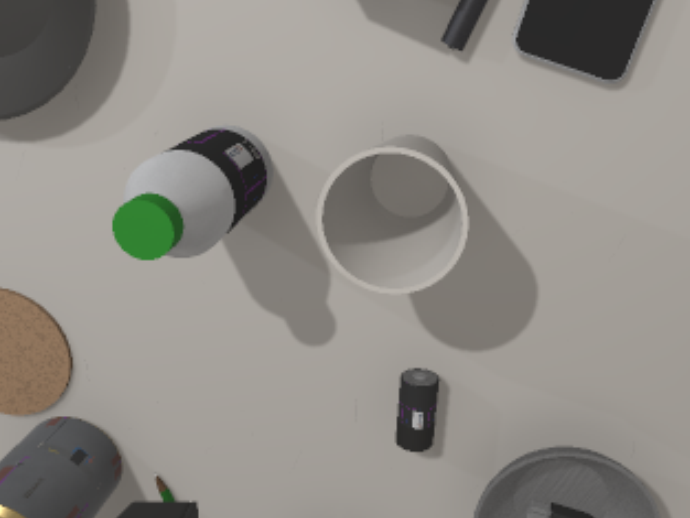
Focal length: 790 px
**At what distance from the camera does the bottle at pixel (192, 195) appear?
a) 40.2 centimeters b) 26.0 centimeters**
a

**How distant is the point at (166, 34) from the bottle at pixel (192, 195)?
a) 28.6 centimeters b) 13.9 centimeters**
b

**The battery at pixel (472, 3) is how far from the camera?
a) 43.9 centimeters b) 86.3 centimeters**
a

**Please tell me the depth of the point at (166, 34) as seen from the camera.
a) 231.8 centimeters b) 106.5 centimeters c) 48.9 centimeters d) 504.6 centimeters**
c

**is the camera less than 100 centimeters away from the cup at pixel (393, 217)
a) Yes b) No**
a

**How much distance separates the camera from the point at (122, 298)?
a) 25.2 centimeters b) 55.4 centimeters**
b

